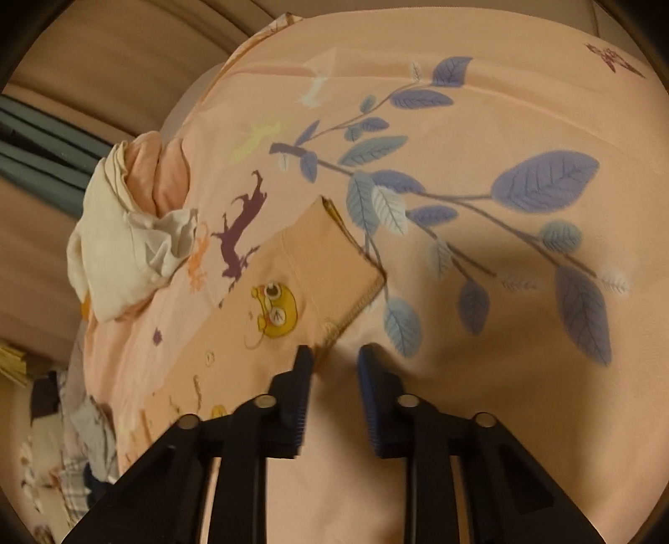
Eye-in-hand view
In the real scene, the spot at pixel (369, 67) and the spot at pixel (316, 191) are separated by 14 cm, point to point.
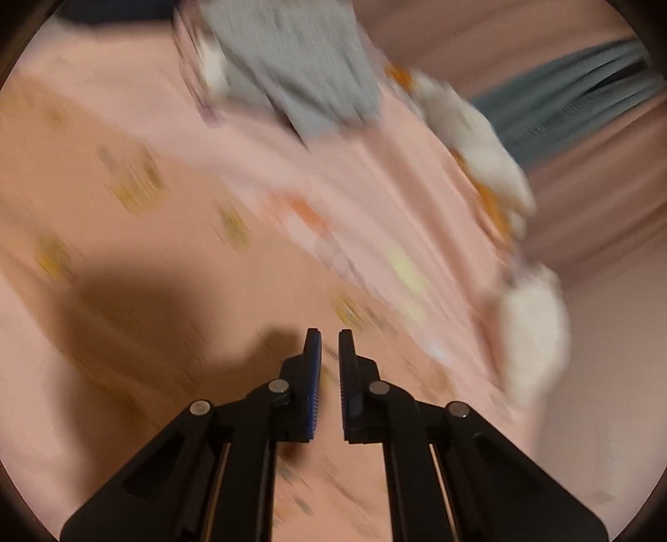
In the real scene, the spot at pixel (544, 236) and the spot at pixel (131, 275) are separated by 152 cm, point to point.
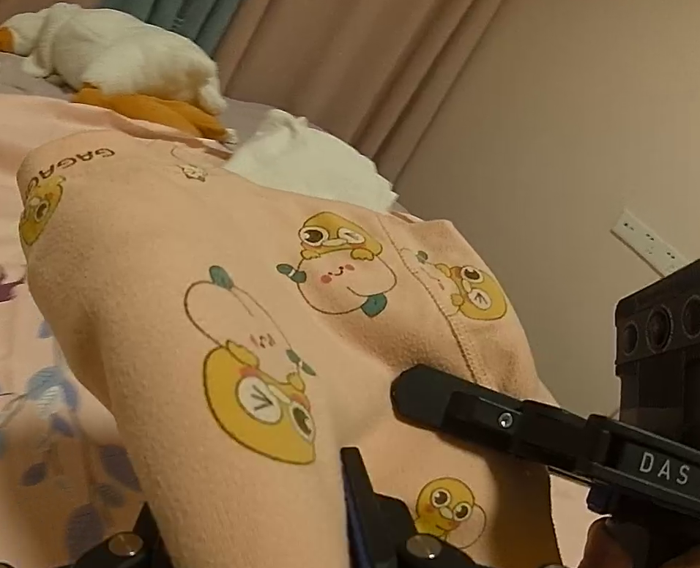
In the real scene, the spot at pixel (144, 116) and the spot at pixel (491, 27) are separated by 160 cm, point to point.
